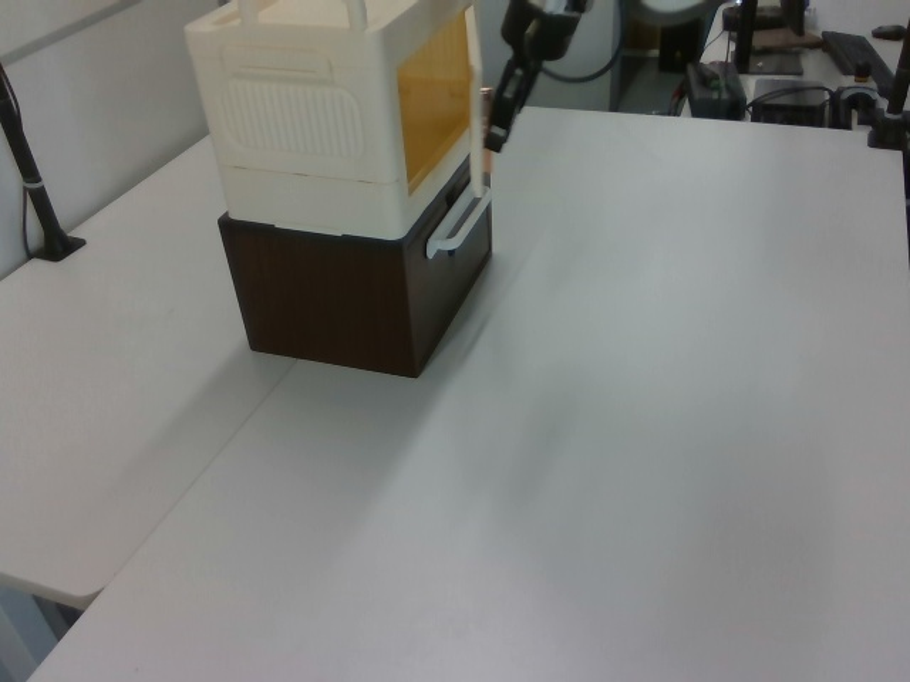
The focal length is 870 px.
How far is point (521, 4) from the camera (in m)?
0.887
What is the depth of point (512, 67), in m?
0.918
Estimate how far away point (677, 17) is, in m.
0.767
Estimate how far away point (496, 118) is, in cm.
95.9
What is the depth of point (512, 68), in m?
0.918
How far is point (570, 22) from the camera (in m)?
0.893
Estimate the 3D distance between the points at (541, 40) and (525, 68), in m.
0.035
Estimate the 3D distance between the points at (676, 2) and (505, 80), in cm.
24.5
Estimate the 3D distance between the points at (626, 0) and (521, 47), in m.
0.158
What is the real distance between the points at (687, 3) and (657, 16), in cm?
2.8
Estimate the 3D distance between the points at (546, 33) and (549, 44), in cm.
1.4
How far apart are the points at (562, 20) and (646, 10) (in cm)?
14.5
